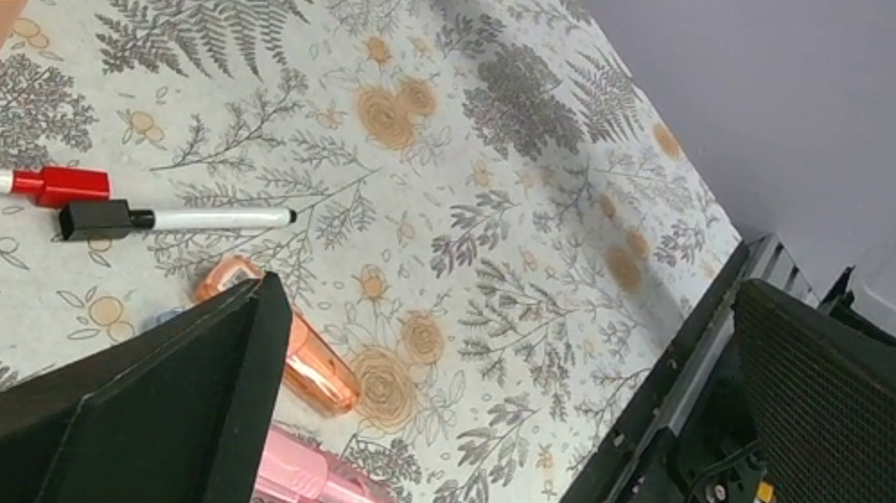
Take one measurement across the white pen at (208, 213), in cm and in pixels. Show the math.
True span ≈ 10.0 cm
Opposite edges: (59, 222), (289, 209)
Span in the image = √((289 - 59)² + (222 - 209)²) = 230 px
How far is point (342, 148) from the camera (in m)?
0.433
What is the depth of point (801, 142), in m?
0.806
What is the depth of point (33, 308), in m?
0.276
